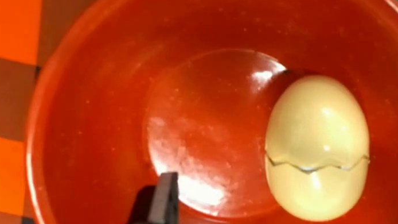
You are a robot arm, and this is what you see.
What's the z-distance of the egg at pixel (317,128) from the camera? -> about 168 mm
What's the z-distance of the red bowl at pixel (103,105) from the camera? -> about 185 mm
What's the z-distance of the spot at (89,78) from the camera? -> about 168 mm
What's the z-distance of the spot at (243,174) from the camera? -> about 216 mm
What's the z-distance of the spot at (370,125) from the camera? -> about 189 mm
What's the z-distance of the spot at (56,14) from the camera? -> about 207 mm
